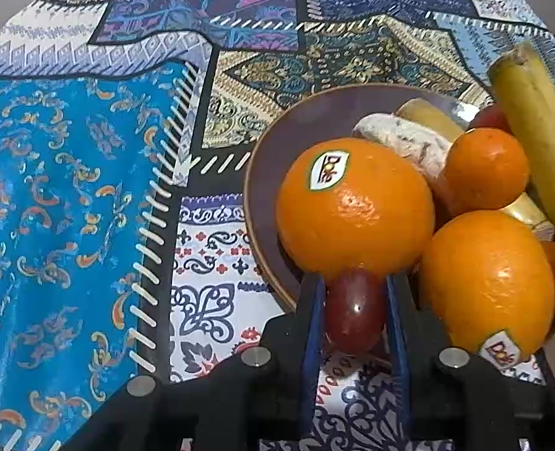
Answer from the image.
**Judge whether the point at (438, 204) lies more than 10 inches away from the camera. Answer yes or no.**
no

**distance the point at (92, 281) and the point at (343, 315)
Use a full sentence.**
Measured in 3D, the distance from the point at (92, 281) to the point at (343, 315) is 5.0 inches.

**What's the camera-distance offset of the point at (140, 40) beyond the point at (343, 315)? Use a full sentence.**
The difference in camera distance, the point at (140, 40) minus the point at (343, 315), is 6.5 inches.

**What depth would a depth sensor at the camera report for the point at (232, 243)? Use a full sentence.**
The point at (232, 243) appears at a camera distance of 7.2 inches.

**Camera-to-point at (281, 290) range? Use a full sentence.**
The point at (281, 290) appears at a camera distance of 6.1 inches.

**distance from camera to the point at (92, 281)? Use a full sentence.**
The distance between the lens and the point at (92, 281) is 6.8 inches.

